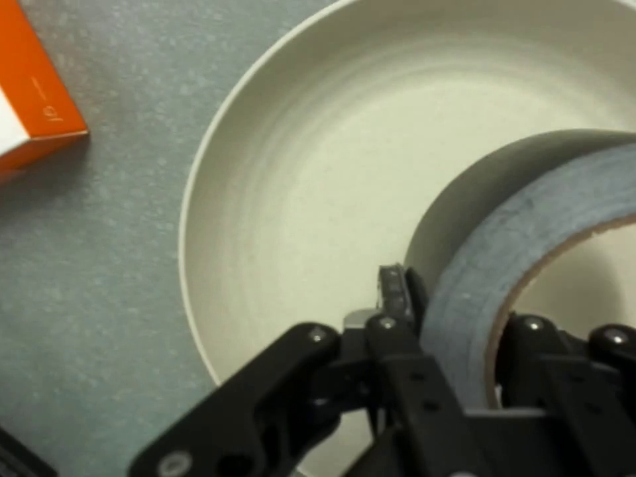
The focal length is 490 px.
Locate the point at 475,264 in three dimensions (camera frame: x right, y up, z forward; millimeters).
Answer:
(38, -6, 116)

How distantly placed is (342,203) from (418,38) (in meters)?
0.08

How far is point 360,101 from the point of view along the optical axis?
22.1 cm

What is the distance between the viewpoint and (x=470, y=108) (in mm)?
215

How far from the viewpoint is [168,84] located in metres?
0.24

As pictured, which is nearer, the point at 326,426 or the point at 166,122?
the point at 326,426

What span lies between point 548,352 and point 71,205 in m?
0.24

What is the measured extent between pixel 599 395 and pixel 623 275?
6.04 inches

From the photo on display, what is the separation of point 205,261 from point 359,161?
0.09 metres

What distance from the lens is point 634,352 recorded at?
0.11 m

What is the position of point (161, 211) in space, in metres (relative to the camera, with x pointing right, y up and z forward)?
(-0.081, 0.014, 0.257)

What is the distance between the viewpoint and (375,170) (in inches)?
9.00

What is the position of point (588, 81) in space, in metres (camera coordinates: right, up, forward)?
(0.115, 0.067, 0.202)

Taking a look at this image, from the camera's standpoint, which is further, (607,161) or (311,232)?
(311,232)

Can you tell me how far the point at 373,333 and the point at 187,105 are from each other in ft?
0.54

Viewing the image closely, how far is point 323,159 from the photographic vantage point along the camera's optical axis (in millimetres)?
230

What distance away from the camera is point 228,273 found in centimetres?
24.1

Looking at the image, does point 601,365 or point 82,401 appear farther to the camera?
point 82,401

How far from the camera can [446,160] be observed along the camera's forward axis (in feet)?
0.73

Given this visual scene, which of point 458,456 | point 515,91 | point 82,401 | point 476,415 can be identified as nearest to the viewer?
point 458,456

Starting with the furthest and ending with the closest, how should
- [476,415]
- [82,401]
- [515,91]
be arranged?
[82,401], [515,91], [476,415]

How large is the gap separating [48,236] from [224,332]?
0.11 metres

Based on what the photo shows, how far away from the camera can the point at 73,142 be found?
0.828 feet
